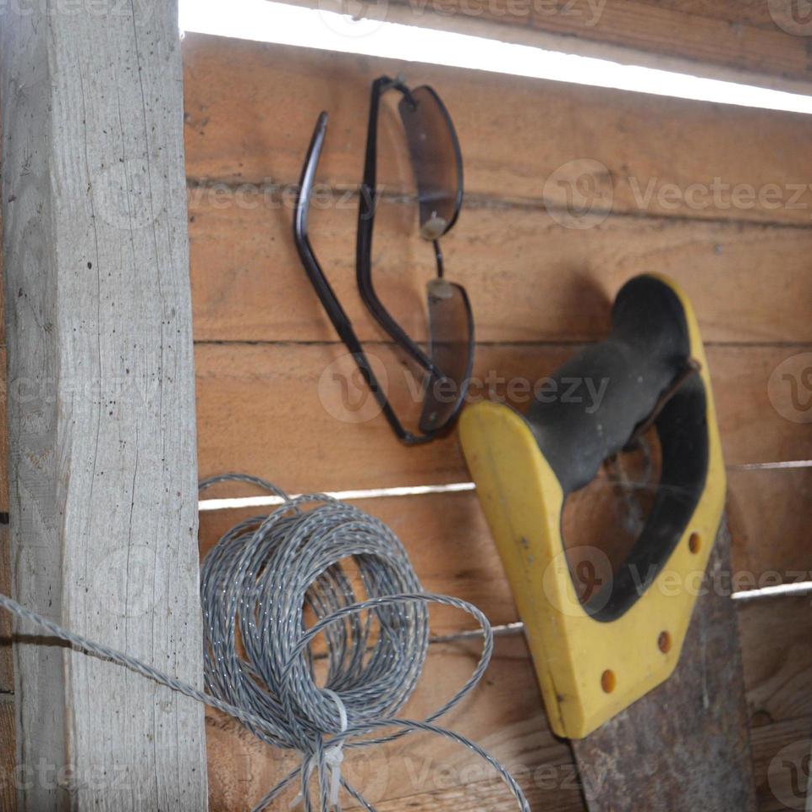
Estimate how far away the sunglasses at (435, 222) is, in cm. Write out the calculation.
Endpoints: (379, 76), (407, 444)
Physical size ≈ 14.2 cm
Size in the image = sqrt((407 - 379)^2 + (444 - 76)^2) = 369 px
Focal length ≈ 1970 px
Depth = focal length * physical size / size in the image = 1970 * 14.2 / 369 = 75.8 cm
